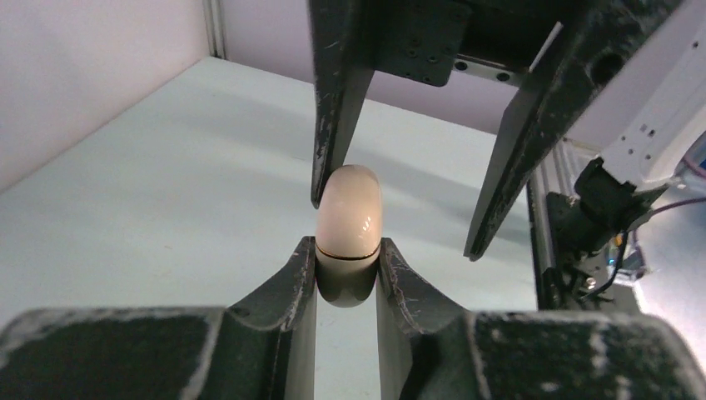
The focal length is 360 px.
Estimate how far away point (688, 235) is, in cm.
60.2
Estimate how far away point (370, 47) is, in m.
0.153
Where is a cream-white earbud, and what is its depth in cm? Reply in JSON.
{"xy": [349, 224], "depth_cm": 11.8}
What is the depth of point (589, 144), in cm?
75.5
